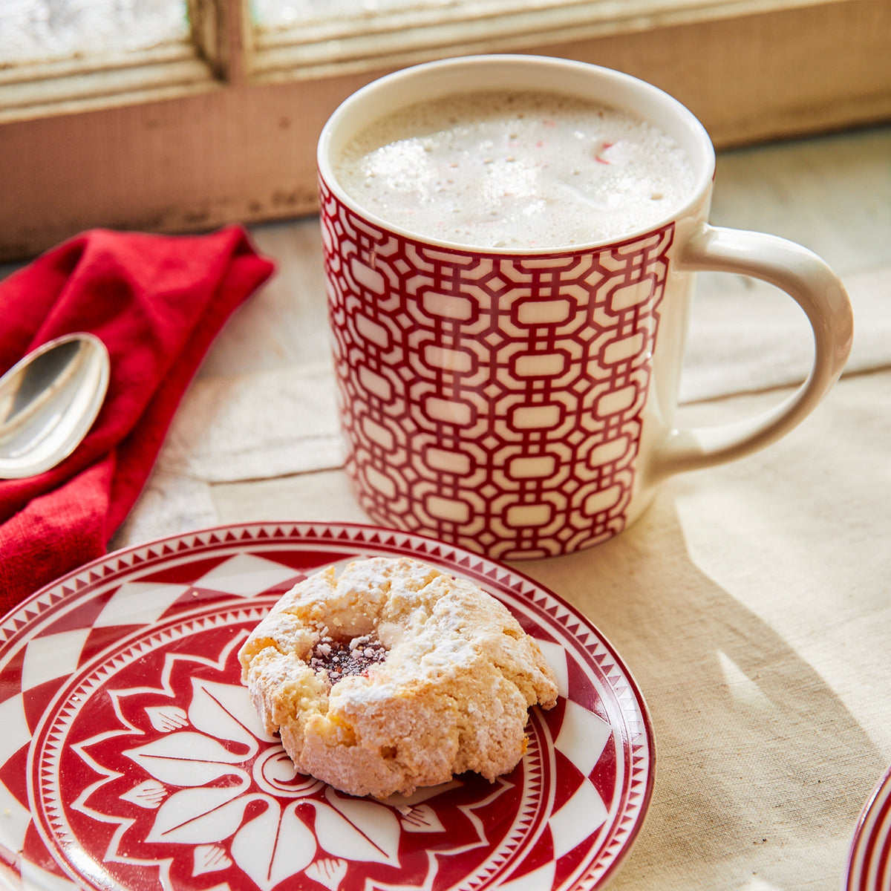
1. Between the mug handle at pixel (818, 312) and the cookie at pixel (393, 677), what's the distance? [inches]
Around 4.7 inches.
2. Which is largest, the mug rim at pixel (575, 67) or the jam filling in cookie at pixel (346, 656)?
The mug rim.
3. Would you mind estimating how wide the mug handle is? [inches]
Close to 1.6 inches.
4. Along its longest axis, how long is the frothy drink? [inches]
close to 3.2 inches
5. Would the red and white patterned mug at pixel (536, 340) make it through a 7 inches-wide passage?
yes
